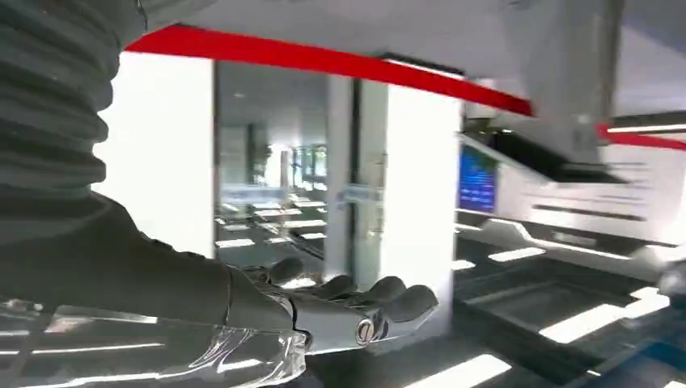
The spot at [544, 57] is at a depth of 93.5 centimetres.
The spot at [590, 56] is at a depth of 95.1 centimetres.
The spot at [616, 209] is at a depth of 573.5 centimetres.
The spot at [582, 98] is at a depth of 93.7 centimetres.
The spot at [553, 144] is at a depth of 92.0 centimetres.
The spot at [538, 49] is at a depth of 94.8 centimetres.
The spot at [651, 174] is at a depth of 531.1 centimetres.
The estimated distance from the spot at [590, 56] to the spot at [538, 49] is 14.5 centimetres.
